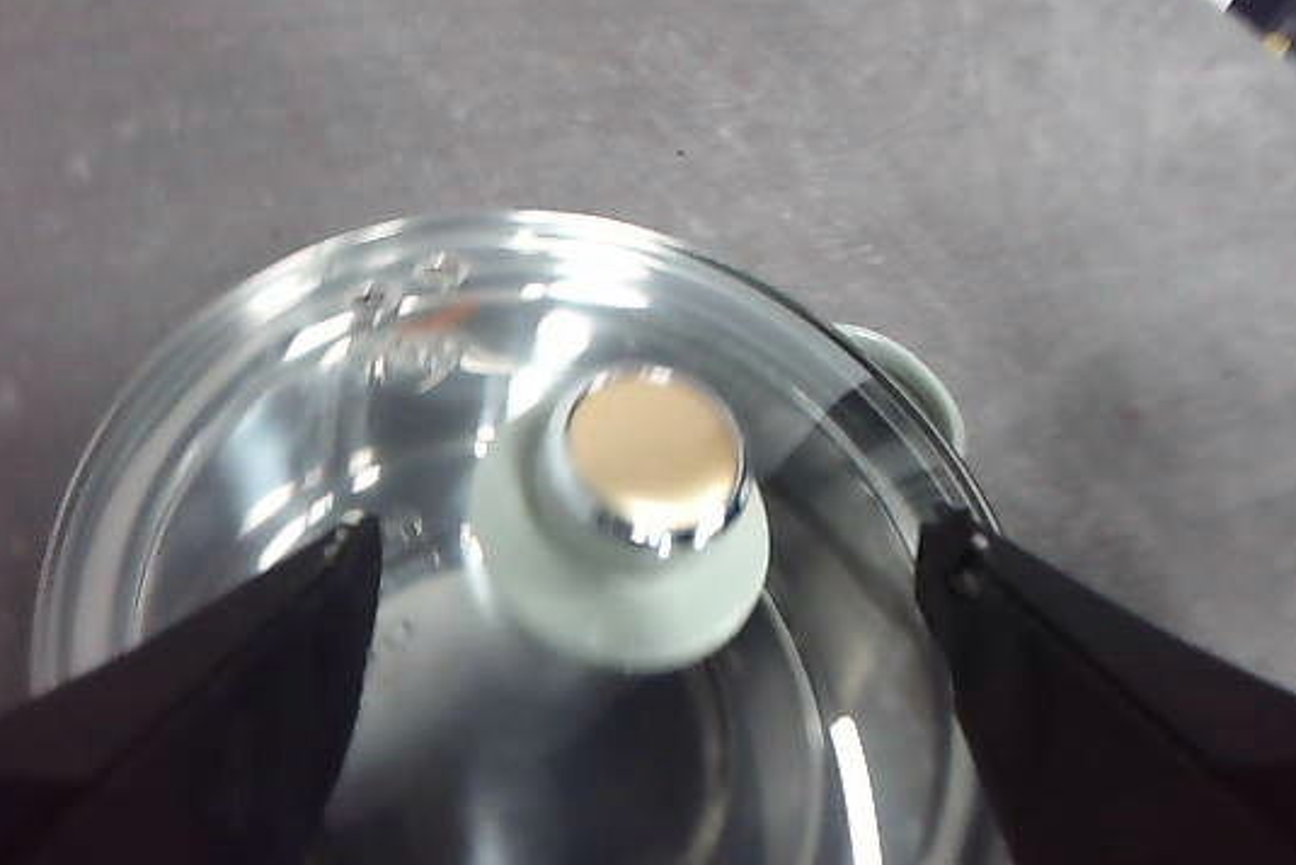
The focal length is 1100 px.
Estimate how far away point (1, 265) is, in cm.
44.8
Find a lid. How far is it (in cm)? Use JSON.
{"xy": [512, 493], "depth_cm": 24.8}
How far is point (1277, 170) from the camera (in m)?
0.78
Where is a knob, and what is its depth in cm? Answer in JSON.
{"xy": [626, 517], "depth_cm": 22.4}
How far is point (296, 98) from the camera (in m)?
0.56
